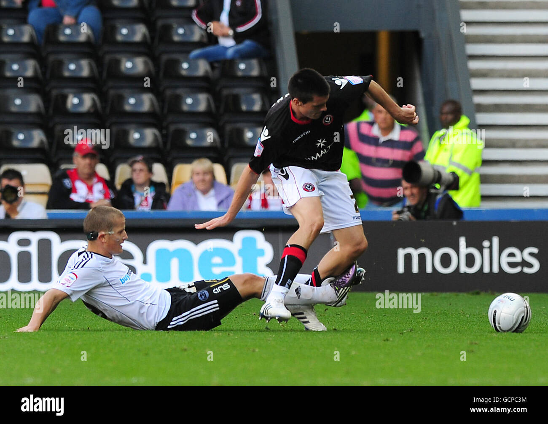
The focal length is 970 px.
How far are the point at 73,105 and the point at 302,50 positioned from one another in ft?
16.2

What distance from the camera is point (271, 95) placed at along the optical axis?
13867 mm

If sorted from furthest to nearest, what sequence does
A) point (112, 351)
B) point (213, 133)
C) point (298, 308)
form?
point (213, 133), point (298, 308), point (112, 351)

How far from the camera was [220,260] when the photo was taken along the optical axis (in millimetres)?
10336

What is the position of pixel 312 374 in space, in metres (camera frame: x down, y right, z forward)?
(0.77, 0.19, 4.59)

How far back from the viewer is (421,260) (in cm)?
1059

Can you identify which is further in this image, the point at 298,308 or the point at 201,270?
the point at 201,270

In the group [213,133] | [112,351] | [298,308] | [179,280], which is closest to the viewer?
[112,351]

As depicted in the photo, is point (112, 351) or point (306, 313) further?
point (306, 313)

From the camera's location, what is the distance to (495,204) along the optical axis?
13.2 m

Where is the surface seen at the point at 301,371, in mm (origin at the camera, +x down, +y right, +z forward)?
(770, 133, 4656)

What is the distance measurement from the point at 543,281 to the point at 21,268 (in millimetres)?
5641

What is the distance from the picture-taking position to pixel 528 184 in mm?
13531

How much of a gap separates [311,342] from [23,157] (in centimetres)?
787

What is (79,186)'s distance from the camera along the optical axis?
10.9 metres

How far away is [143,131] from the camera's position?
12.9m

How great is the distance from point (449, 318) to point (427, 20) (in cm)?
785

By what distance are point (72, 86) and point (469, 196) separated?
5.75m

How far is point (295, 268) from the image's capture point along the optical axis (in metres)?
6.34

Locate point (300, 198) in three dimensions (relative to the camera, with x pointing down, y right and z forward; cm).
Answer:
(-10, 18, 662)

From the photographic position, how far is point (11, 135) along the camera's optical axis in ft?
41.8

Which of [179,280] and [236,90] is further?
[236,90]

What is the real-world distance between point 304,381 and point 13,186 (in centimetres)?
690
